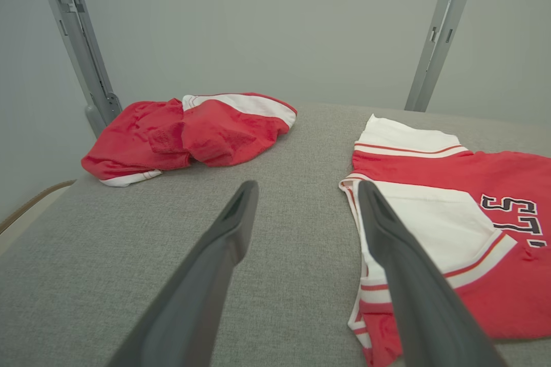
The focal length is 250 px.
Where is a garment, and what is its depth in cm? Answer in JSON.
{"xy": [219, 128], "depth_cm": 28.3}
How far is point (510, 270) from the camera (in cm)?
20.2
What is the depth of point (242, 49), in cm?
73.0
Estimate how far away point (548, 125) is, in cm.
81.8
